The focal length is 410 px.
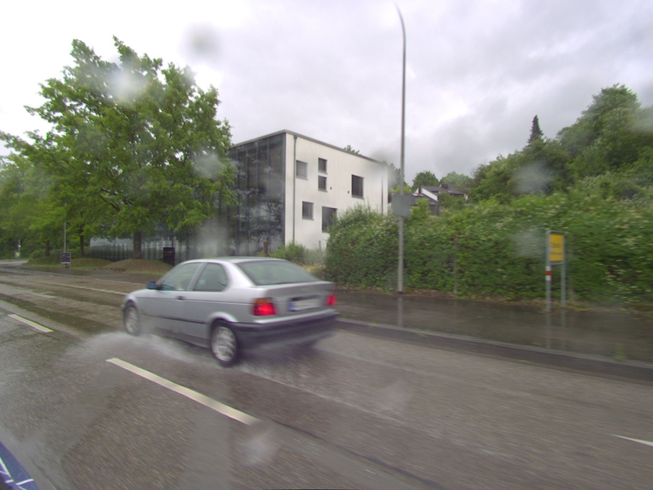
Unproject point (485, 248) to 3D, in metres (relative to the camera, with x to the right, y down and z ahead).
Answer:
(4.19, 0.08, 10.90)

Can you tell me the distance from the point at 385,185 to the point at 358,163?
4.88m

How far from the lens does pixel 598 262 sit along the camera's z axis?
9210mm

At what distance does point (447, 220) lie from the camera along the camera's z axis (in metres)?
12.5

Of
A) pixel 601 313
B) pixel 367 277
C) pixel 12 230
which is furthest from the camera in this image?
pixel 12 230

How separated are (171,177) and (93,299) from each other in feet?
48.9

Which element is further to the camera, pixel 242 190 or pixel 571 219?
pixel 242 190

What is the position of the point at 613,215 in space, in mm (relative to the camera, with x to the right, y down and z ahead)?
(6491, -652, 9421)

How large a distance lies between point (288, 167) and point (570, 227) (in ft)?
76.4

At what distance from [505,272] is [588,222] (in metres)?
2.11

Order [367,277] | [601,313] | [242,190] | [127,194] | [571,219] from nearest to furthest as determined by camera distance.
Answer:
[601,313] < [571,219] < [367,277] < [127,194] < [242,190]

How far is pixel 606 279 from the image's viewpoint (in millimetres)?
9180

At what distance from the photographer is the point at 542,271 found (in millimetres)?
9972

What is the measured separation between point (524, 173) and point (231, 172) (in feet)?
93.7

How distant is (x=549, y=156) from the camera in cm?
3955

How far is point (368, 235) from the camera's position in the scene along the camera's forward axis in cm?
1376

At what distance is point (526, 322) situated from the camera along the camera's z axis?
10.2 metres

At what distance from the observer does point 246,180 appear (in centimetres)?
3338

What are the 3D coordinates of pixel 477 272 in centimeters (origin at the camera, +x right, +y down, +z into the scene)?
(403, 71, 1102)

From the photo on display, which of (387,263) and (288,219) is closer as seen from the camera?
(387,263)

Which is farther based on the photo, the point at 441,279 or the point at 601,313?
the point at 441,279

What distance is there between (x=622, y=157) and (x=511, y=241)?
53.3m

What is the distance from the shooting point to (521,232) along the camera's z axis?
34.3 feet
